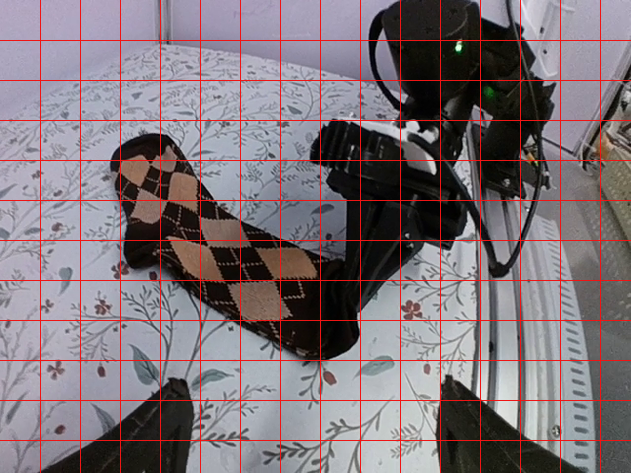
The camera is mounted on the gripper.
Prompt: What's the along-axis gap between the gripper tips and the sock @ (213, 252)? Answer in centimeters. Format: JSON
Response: {"estimate_cm": 15.5}

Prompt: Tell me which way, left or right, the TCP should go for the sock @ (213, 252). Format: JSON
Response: {"estimate": "left"}

